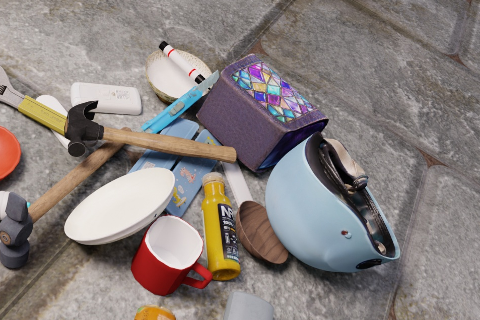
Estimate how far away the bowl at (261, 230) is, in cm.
78.4
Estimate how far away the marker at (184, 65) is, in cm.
92.3
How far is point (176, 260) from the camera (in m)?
0.647
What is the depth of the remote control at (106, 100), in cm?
89.7
